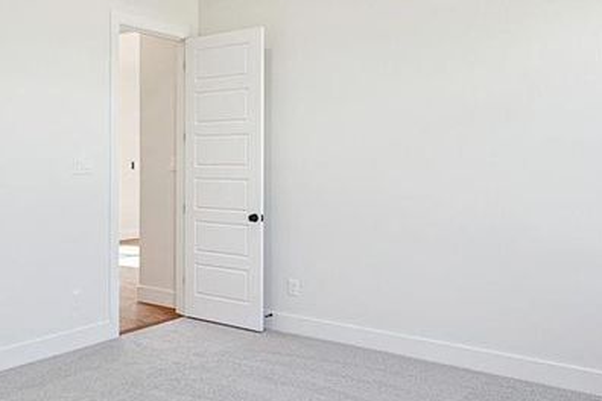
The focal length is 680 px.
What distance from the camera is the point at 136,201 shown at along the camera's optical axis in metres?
10.7

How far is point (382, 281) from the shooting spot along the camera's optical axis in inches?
193

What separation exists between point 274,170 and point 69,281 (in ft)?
5.88

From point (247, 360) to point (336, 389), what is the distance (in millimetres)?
730

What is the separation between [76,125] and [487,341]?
10.00 feet

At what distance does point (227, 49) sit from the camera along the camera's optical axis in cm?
530

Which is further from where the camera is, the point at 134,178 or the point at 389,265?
the point at 134,178

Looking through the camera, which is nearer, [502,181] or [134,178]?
[502,181]

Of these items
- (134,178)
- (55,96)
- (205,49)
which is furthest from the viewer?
(134,178)

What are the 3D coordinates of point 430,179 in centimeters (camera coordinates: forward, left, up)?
(469, -83, 14)

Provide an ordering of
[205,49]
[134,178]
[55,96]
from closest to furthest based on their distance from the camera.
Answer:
1. [55,96]
2. [205,49]
3. [134,178]

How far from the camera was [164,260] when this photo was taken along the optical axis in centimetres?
609

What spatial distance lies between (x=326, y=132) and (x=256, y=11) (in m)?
1.17

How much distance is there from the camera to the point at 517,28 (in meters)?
4.36

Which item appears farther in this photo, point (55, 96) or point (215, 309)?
point (215, 309)

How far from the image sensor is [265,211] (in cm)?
539

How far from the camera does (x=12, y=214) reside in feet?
13.6

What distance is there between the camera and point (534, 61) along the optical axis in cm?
432

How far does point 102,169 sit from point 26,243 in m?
0.83

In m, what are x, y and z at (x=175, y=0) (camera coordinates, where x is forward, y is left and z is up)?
(5.43, 1.04, 1.64)

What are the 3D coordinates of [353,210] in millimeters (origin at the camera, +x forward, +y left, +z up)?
(5010, -347, -63)

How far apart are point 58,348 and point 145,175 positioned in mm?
2124

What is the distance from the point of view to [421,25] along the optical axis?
467cm
